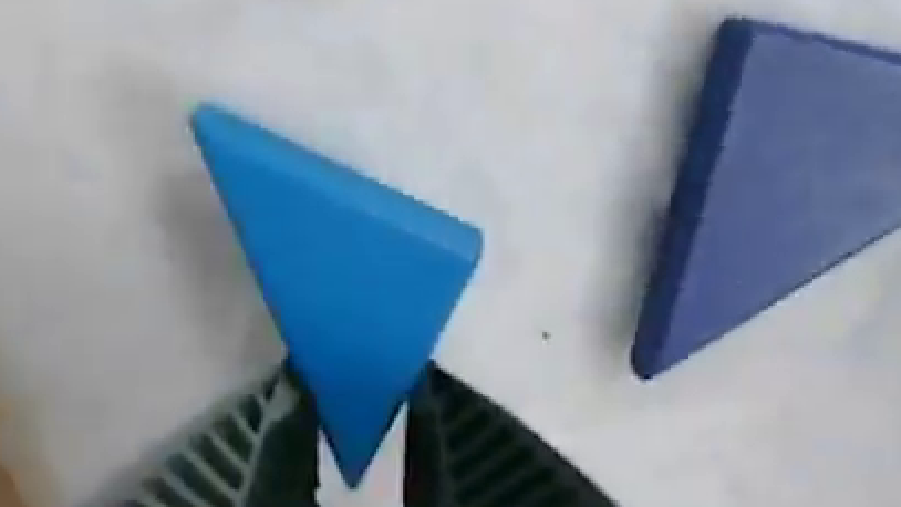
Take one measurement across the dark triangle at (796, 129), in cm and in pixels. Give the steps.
Actual size: about 3.4 cm
Opposite edges: (728, 18), (867, 245)
Apparent size = sqrt((867 - 728)^2 + (245 - 18)^2) = 266 px
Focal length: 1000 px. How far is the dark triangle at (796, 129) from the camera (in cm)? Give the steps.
Distance from the camera = focal length * actual size / apparent size = 1000 * 3.4 / 266 = 12.8 cm
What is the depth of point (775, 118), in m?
0.118
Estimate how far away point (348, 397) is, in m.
0.120
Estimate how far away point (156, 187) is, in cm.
12.1
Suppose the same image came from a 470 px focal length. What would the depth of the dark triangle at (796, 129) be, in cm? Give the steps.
Distance from the camera = focal length * actual size / apparent size = 470 * 3.4 / 266 = 6.0 cm
